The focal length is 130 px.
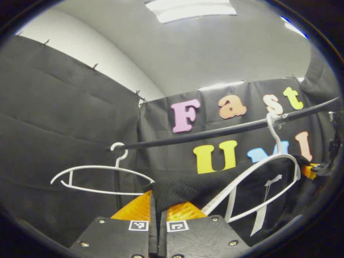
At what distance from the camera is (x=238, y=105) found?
0.938m

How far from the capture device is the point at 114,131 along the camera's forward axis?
3.015 feet

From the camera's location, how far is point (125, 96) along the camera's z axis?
46.64 inches

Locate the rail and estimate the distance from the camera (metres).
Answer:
(220,132), 0.247 metres

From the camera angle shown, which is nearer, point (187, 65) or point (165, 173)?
point (165, 173)

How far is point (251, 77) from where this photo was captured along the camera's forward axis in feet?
6.615

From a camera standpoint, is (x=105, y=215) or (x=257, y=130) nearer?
(x=105, y=215)

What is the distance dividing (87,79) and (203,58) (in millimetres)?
1997

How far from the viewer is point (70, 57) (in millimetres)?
648

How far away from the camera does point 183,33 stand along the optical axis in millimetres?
1441

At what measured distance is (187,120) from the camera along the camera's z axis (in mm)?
1101

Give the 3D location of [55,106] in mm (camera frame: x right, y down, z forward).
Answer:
(-721, -156, 509)

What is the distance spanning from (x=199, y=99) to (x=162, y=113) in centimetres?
38.9

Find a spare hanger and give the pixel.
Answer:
[99,175]

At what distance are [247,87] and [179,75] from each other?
5.760 feet

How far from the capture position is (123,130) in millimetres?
1009

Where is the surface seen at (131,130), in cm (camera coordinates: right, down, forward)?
(-37.0, 1.8, 110.4)

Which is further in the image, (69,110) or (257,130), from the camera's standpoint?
(257,130)

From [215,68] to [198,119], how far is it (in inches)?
68.18
